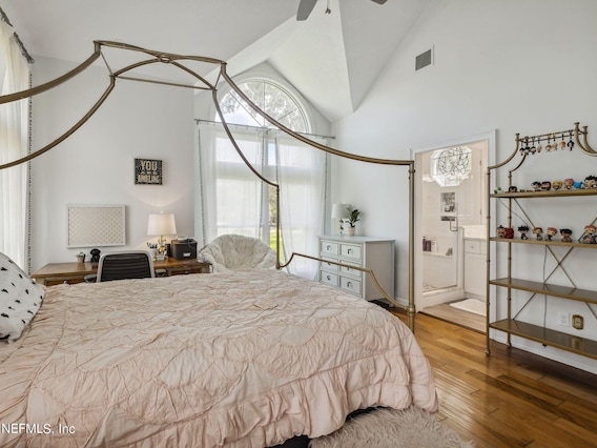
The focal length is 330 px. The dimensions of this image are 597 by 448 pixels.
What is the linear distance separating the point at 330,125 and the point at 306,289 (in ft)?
14.1

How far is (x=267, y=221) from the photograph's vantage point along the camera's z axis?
5.19 m

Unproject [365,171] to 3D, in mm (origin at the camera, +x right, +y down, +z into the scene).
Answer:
(1024, -797, 5132)

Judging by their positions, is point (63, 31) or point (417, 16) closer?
point (63, 31)

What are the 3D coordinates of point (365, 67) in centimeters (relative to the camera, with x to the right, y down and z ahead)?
(92, -215, 462)

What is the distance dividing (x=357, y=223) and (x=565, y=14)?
130 inches

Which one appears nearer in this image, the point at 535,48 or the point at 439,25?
the point at 535,48

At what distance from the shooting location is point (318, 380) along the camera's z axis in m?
1.41

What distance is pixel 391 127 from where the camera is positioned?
461cm

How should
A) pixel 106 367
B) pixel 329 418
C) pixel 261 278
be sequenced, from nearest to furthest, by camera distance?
pixel 106 367 → pixel 329 418 → pixel 261 278

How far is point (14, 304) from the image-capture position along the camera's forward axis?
56.0 inches

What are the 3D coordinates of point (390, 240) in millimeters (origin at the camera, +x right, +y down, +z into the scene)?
(1267, 225, 4613)

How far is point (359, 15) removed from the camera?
13.1 feet

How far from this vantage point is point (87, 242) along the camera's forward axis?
3773 millimetres

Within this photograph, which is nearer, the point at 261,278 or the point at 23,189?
the point at 261,278

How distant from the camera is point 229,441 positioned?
118 cm

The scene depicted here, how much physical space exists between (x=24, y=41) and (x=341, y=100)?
152 inches

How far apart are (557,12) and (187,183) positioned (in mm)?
4137

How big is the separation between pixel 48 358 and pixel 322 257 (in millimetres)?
4280

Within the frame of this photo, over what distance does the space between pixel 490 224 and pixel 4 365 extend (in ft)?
12.3

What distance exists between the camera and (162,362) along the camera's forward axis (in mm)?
1185

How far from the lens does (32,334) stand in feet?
4.44

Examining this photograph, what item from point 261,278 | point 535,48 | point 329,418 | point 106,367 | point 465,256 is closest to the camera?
point 106,367
